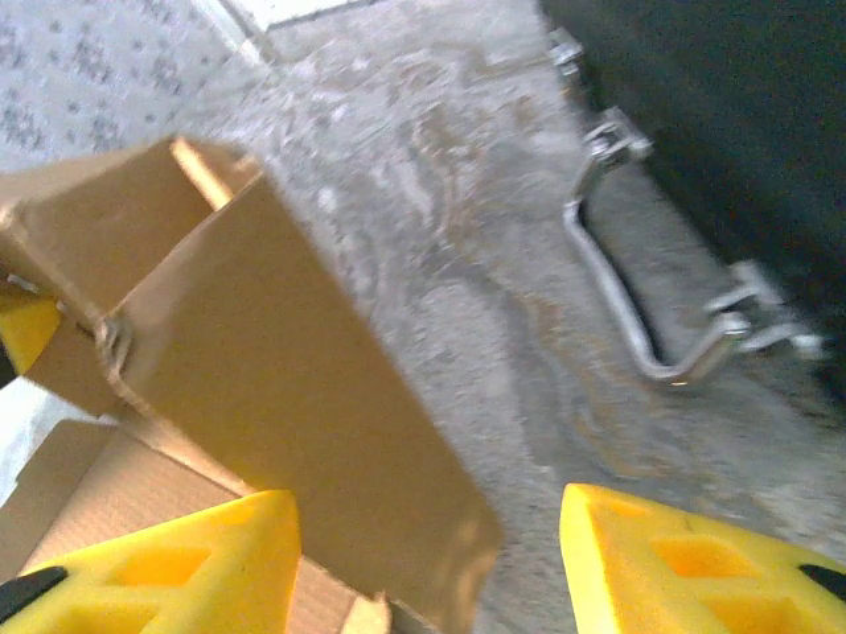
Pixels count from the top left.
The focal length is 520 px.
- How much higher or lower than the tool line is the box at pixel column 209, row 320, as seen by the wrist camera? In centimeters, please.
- 3.7 cm up
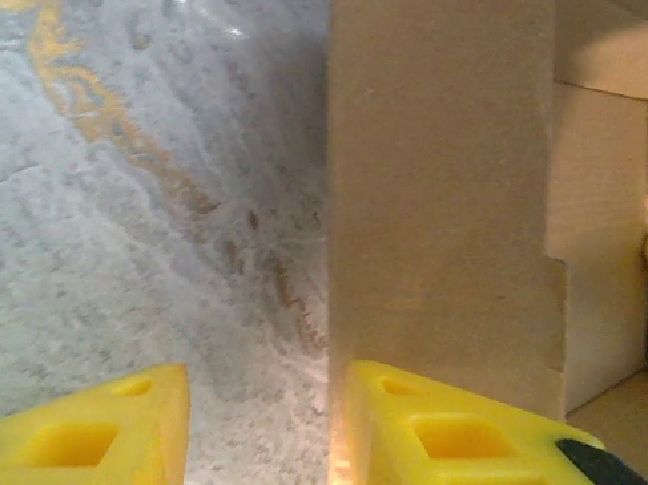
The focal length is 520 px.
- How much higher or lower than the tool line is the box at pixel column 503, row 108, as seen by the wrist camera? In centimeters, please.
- 4.7 cm up
